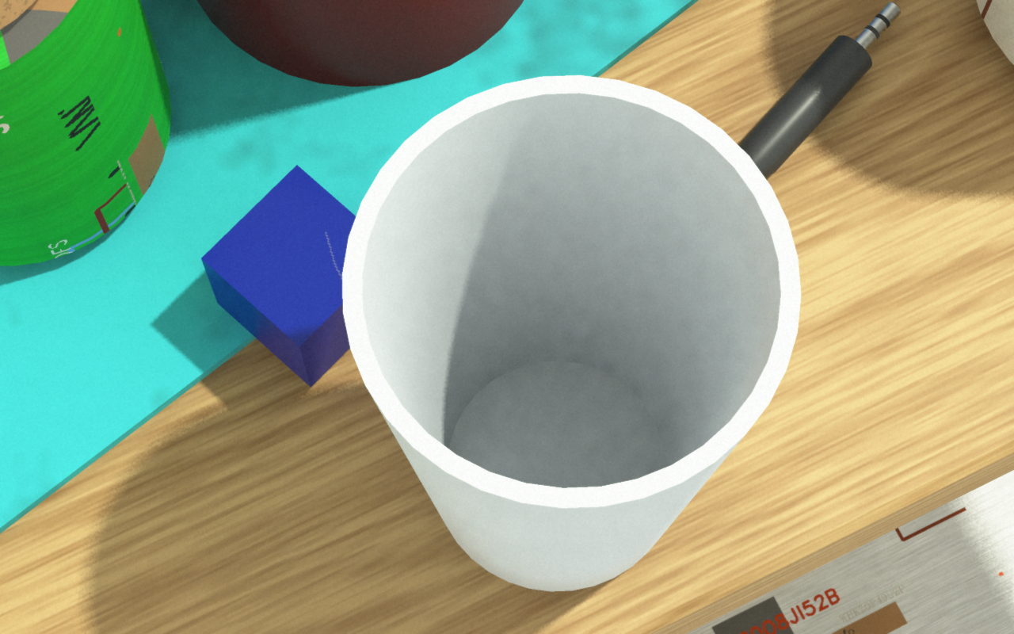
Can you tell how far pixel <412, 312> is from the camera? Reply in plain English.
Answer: Relative to the camera, pixel <412, 312> sits at a depth of 38.3 cm.
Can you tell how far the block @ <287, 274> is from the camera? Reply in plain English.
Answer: Relative to the camera, the block @ <287, 274> sits at a depth of 42.7 cm.
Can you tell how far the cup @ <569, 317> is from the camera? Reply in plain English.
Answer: Relative to the camera, the cup @ <569, 317> sits at a depth of 42.8 cm.
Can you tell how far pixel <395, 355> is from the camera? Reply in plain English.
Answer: Relative to the camera, pixel <395, 355> sits at a depth of 37.4 cm.
